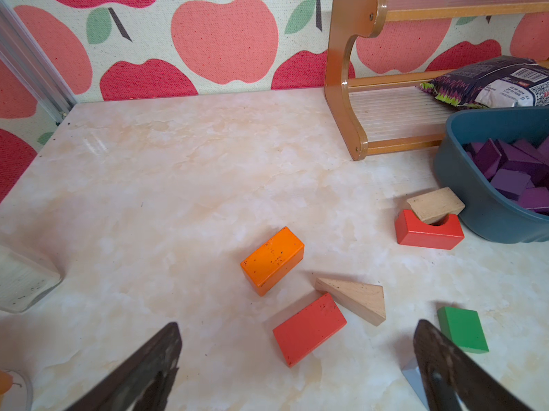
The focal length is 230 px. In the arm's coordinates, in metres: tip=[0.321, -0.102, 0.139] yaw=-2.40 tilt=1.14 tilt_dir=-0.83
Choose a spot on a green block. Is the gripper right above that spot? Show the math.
Green block: pixel (462, 329)
Where the gripper would land: (293, 362)
Error right in the picture ≈ 0.147 m
Error up in the picture ≈ 0.023 m
Picture right, in the arm's axes = (cos(yaw), sin(yaw)) = (cos(-2.40), sin(-2.40)) = (-0.737, -0.675)
Picture up, in the arm's axes = (-sin(yaw), cos(yaw)) = (0.675, -0.737)
Move = error right × picture right + error up × picture up = 0.147 × (-0.737, -0.675) + 0.023 × (0.675, -0.737) = (-0.093, -0.116) m
Goal = tip + move = (0.321, -0.102) + (-0.093, -0.116) = (0.228, -0.218) m
Distance to move = √((-0.093)² + (-0.116)²) = 0.149 m
Lined up (within 0.02 m)? 0.149 ≥ 0.02, so no
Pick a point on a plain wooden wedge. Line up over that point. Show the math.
Plain wooden wedge: pixel (356, 299)
Where the gripper would land: (293, 362)
Error right in the picture ≈ 0.055 m
Error up in the picture ≈ 0.042 m
Picture right, in the arm's axes = (cos(yaw), sin(yaw)) = (cos(-2.40), sin(-2.40)) = (-0.737, -0.675)
Picture up, in the arm's axes = (-sin(yaw), cos(yaw)) = (0.675, -0.737)
Move = error right × picture right + error up × picture up = 0.055 × (-0.737, -0.675) + 0.042 × (0.675, -0.737) = (-0.012, -0.068) m
Goal = tip + move = (0.321, -0.102) + (-0.012, -0.068) = (0.309, -0.170) m
Distance to move = √((-0.012)² + (-0.068)²) = 0.069 m
Already lined up (within 0.02 m)? 0.069 ≥ 0.02, so no
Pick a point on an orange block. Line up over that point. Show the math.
Orange block: pixel (272, 259)
Where the gripper would land: (293, 362)
Error right in the picture ≈ -0.021 m
Error up in the picture ≈ 0.076 m
Picture right, in the arm's axes = (cos(yaw), sin(yaw)) = (cos(-2.40), sin(-2.40)) = (-0.737, -0.675)
Picture up, in the arm's axes = (-sin(yaw), cos(yaw)) = (0.675, -0.737)
Move = error right × picture right + error up × picture up = -0.021 × (-0.737, -0.675) + 0.076 × (0.675, -0.737) = (0.067, -0.042) m
Goal = tip + move = (0.321, -0.102) + (0.067, -0.042) = (0.388, -0.144) m
Distance to move = √(0.067² + (-0.042)²) = 0.079 m
Already lined up (within 0.02 m)? 0.079 ≥ 0.02, so no
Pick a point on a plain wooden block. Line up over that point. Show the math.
Plain wooden block: pixel (434, 208)
Where the gripper would land: (293, 362)
Error right in the picture ≈ 0.156 m
Error up in the picture ≈ 0.134 m
Picture right, in the arm's axes = (cos(yaw), sin(yaw)) = (cos(-2.40), sin(-2.40)) = (-0.737, -0.675)
Picture up, in the arm's axes = (-sin(yaw), cos(yaw)) = (0.675, -0.737)
Move = error right × picture right + error up × picture up = 0.156 × (-0.737, -0.675) + 0.134 × (0.675, -0.737) = (-0.025, -0.204) m
Goal = tip + move = (0.321, -0.102) + (-0.025, -0.204) = (0.296, -0.306) m
Distance to move = √((-0.025)² + (-0.204)²) = 0.206 m
Already lined up (within 0.02 m)? 0.206 ≥ 0.02, so no
